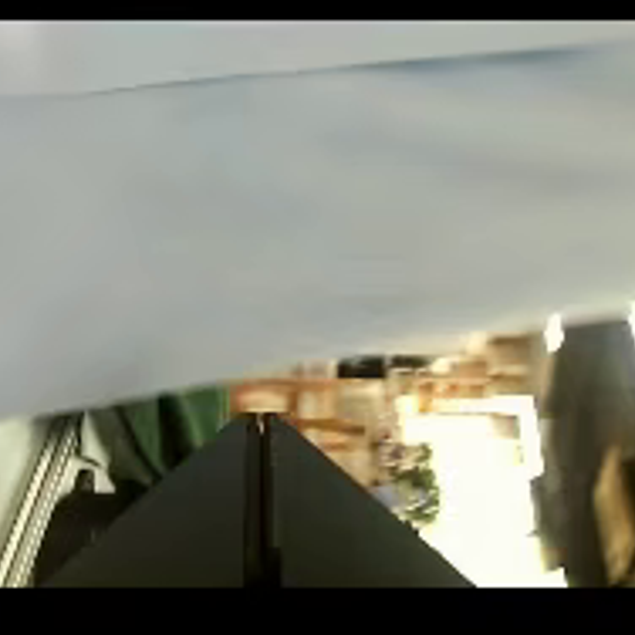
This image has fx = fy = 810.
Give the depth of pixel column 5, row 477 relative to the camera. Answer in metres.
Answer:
0.439 metres
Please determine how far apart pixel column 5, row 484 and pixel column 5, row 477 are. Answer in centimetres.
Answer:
0.4 centimetres
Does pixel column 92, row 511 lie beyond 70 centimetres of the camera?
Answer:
no
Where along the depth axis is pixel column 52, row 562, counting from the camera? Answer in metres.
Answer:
0.458 metres
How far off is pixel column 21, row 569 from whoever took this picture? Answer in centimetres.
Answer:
45.2 centimetres
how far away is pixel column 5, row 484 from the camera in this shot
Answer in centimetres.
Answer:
43.9 centimetres
